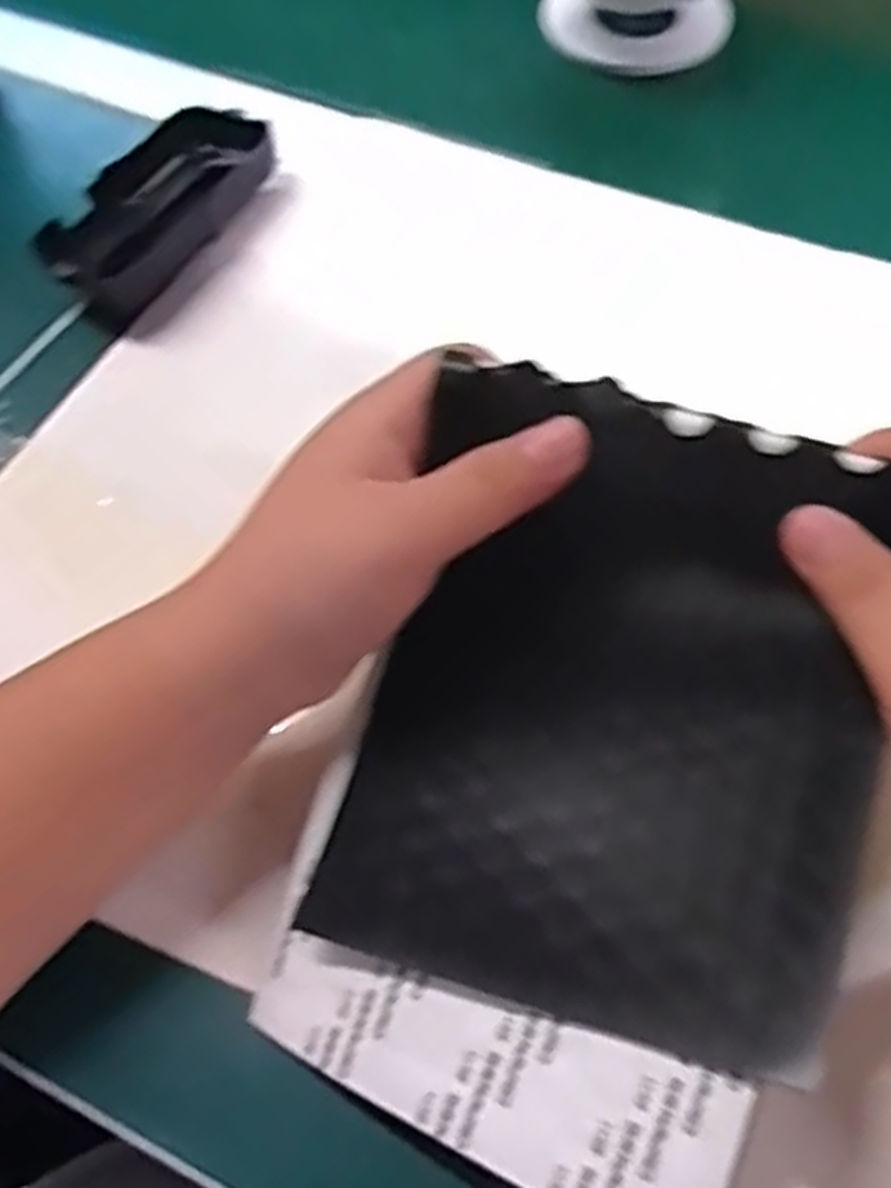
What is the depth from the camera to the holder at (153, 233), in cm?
42.7
